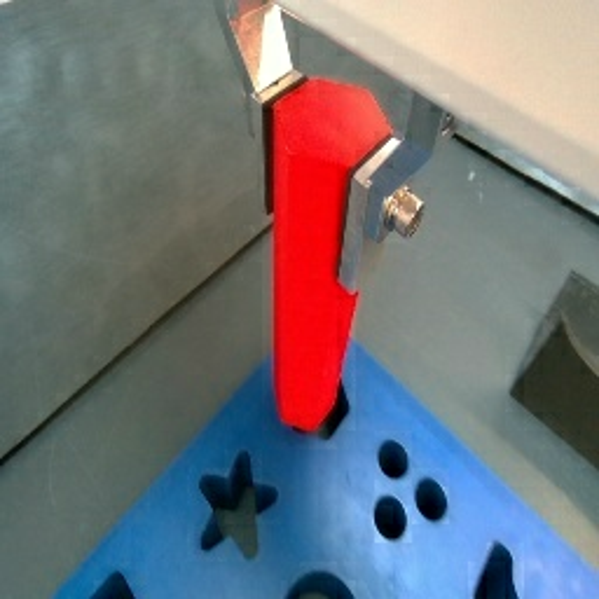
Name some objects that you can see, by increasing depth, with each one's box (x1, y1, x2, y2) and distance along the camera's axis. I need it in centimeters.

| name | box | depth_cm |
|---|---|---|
| blue shape sorting board | [58, 344, 599, 599] | 21.3 |
| dark gray block | [512, 274, 599, 468] | 26.6 |

